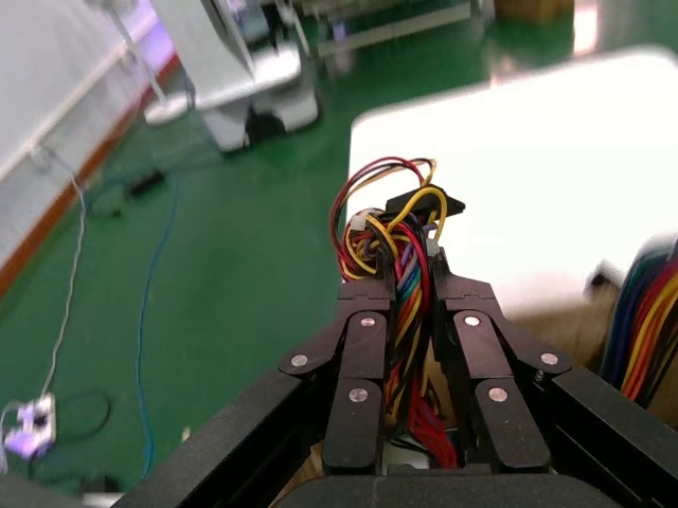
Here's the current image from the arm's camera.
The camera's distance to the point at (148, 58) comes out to 4.08m.
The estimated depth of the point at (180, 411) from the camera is 1.55m.
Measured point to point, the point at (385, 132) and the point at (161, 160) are 2.34m apart.
